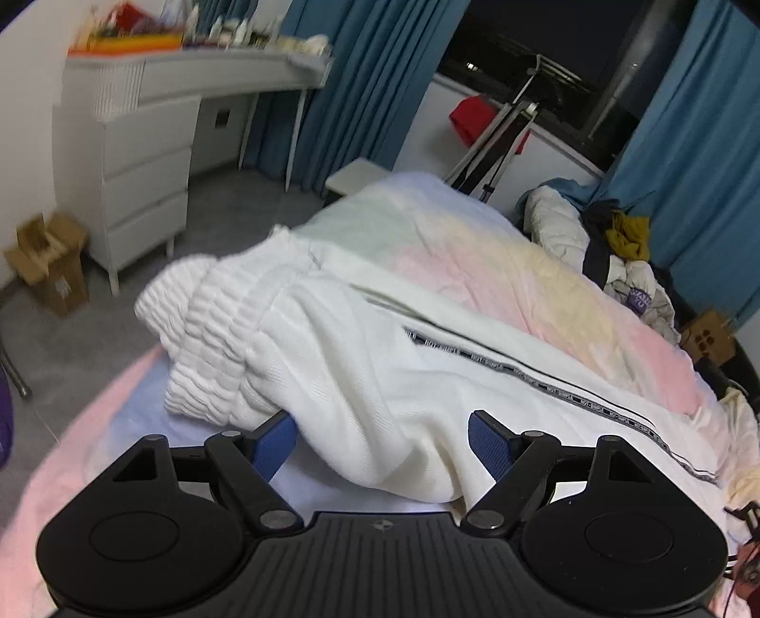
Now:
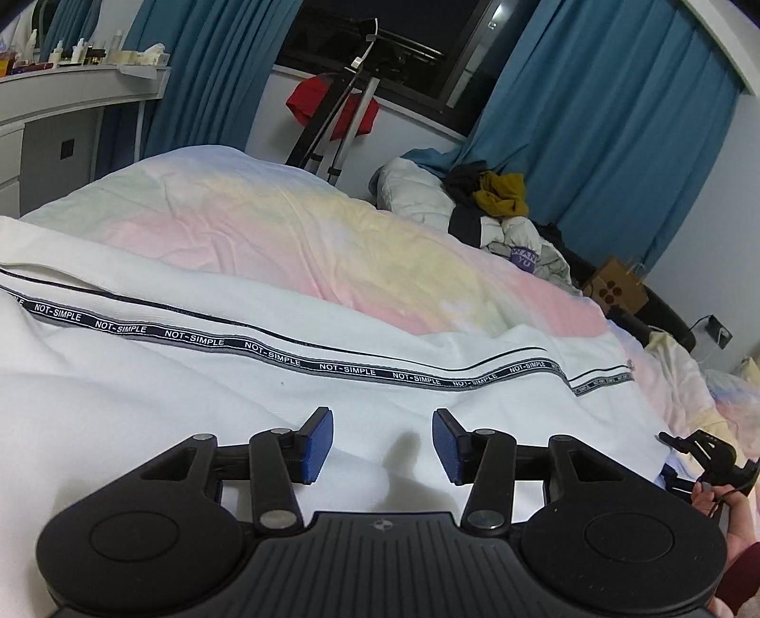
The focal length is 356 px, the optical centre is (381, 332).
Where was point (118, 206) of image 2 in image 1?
[385, 235]
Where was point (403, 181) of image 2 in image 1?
[550, 212]
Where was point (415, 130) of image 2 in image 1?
[560, 159]
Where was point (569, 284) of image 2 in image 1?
[671, 328]
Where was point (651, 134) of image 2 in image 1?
out of view
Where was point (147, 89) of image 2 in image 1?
[311, 78]
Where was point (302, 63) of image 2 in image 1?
[461, 76]
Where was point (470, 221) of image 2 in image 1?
[601, 258]
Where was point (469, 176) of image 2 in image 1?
[604, 216]
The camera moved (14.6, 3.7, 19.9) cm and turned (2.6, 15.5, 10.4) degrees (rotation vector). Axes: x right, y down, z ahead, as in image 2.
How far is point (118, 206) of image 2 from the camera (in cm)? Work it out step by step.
Same point in image 1: (385, 235)
Lens distortion: too large to triangulate
Estimated depth ≈ 30.9 cm
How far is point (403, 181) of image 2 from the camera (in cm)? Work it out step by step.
Same point in image 1: (550, 212)
Lens distortion: too large to triangulate
Estimated depth ≈ 119.3 cm
